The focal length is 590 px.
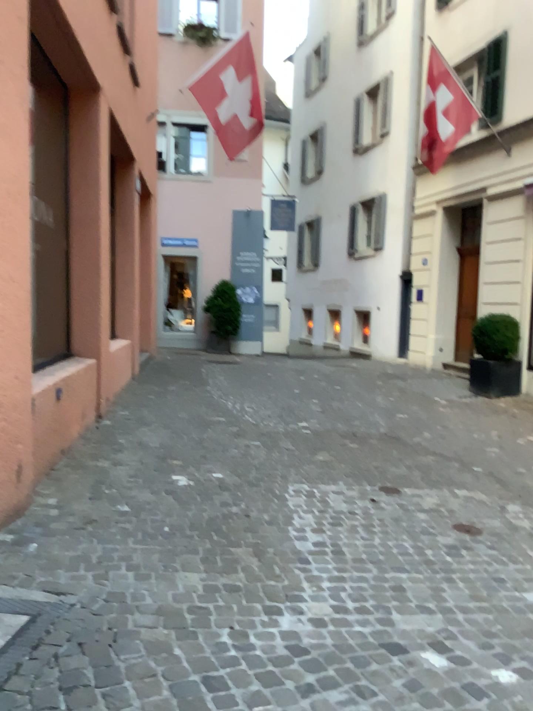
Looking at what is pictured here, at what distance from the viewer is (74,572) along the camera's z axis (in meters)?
2.73

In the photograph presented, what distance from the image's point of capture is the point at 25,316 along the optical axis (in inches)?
128

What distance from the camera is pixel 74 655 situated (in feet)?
6.88

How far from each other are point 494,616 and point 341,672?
3.21ft

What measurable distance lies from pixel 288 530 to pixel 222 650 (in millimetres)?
1380

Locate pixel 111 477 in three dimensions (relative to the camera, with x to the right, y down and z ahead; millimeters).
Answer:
(-1106, 931, 4207)

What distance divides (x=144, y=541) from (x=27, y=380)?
1.11 m

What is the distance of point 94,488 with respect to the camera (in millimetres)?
3938

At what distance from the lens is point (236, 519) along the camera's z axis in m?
3.66

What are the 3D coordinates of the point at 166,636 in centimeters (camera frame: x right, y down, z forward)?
(-38, 111, 227)

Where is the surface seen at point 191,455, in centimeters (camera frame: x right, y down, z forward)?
(-63, 92, 499)

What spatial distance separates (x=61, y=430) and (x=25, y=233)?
1.78m

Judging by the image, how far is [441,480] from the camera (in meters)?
4.97

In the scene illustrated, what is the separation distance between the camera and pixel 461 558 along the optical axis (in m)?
3.43

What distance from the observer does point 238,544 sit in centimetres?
328

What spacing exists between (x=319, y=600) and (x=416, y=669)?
58 centimetres

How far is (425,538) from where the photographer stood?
144 inches
